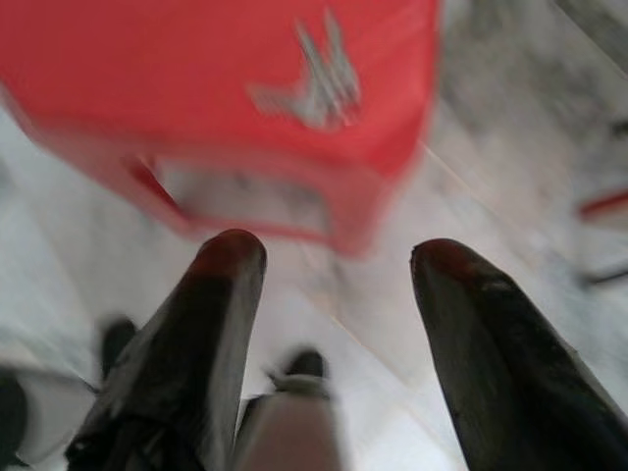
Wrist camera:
- please estimate depth for the keys at (x=316, y=81)
- ~0.230m
- What depth does the camera see the spot at (x=104, y=276) at?
- ~0.677m
- How far is the keys at (x=316, y=81) away from the spot at (x=104, y=276)?
- ~0.594m
